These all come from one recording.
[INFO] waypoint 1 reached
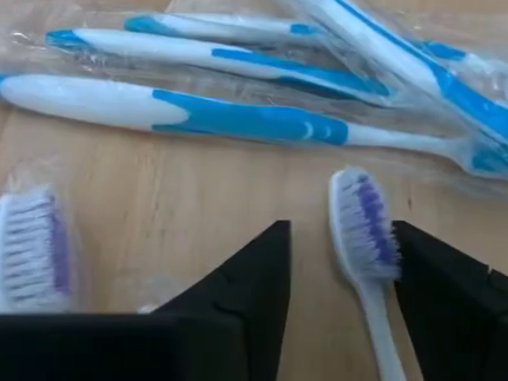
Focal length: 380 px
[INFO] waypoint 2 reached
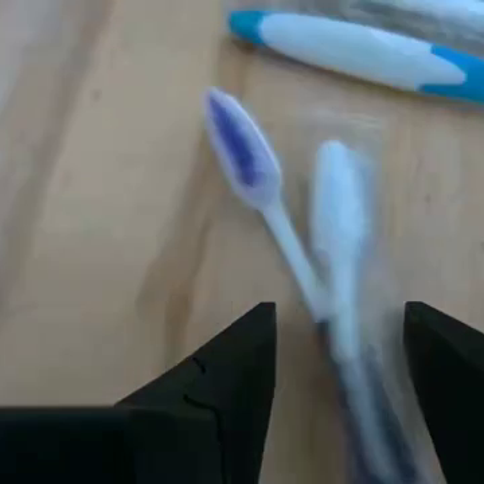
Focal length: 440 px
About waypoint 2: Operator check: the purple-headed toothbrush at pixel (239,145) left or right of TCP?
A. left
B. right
A
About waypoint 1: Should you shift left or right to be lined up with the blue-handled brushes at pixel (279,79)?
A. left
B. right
A
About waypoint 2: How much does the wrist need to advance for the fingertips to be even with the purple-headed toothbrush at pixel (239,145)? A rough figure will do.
2 centimetres
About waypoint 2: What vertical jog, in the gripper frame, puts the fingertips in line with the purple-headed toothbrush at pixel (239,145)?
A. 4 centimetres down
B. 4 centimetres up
B
